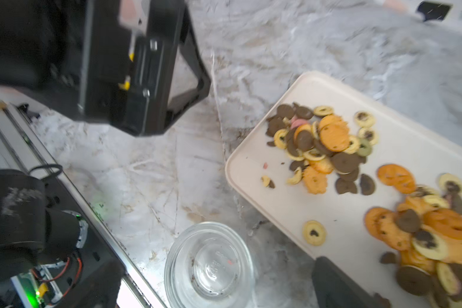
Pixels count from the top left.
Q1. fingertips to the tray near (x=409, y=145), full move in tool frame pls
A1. 30.3 centimetres to the right; 4.0 centimetres down; 22.7 centimetres forward.

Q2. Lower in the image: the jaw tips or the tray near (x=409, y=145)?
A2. The jaw tips.

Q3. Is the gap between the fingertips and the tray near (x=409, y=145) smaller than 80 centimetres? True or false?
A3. True.

